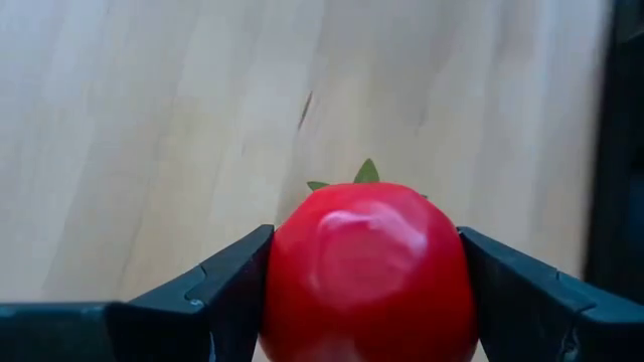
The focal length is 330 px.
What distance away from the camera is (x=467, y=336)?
0.08 meters

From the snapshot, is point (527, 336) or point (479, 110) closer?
point (527, 336)

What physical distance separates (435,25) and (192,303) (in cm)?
27.5

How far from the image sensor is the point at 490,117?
25.8cm

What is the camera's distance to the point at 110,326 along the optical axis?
4.0cm

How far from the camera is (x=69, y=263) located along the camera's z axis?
0.729 ft

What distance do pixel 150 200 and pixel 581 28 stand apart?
0.37 m

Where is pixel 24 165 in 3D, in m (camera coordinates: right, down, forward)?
(-0.210, -0.013, 0.226)

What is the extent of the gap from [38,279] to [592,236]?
40.8 centimetres

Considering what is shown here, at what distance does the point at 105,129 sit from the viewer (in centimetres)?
23.2

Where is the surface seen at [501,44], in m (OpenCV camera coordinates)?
(0.145, -0.115, 0.265)

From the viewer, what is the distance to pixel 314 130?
245mm

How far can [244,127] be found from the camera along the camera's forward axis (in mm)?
241

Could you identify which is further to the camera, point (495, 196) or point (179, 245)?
point (495, 196)

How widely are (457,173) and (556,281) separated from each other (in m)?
0.20

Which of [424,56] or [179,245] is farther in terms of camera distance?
[424,56]

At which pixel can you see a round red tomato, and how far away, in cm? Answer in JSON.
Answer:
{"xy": [367, 265], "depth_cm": 8.0}

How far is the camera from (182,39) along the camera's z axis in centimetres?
24.3
